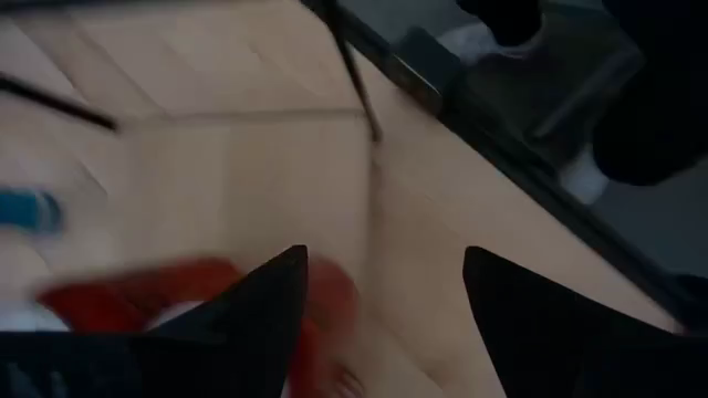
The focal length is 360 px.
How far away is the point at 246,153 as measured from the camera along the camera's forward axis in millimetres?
253

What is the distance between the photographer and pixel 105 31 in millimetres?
331

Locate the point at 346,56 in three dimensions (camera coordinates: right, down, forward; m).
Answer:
(-0.008, -0.118, 0.291)

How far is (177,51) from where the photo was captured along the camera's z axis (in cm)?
31.7

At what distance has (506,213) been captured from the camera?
263 mm

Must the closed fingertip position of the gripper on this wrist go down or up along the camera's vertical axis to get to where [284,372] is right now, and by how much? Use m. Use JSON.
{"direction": "down", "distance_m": 0.021}

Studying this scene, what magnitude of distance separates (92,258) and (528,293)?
0.37 meters

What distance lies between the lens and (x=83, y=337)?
35 millimetres

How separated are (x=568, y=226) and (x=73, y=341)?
0.28 meters

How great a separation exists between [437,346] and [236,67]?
0.28m

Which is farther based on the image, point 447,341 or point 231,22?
point 231,22

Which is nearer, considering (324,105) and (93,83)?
(324,105)

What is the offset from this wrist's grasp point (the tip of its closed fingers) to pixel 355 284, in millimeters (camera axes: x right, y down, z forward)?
(-11, 35, 126)

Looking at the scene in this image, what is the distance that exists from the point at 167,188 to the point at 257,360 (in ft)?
0.77

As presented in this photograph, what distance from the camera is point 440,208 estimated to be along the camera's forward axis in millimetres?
272

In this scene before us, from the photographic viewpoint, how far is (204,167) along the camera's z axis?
25.8cm

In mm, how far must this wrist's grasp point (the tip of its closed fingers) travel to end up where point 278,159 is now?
161

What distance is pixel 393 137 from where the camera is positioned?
0.28 metres

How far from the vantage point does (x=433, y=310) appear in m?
0.27

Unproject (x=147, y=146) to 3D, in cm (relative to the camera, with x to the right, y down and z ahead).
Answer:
(-15.6, -4.2, 26.7)

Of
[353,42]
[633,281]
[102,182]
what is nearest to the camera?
[633,281]

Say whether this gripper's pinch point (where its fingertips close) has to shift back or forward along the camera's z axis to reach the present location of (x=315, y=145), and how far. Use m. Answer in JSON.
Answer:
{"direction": "forward", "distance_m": 0.134}

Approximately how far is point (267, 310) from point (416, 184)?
0.22 m

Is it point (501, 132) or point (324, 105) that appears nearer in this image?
point (501, 132)

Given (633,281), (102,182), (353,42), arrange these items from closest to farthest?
(633,281)
(353,42)
(102,182)

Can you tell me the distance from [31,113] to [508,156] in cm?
43.6

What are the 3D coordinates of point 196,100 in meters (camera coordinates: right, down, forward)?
(-0.140, -0.090, 0.312)
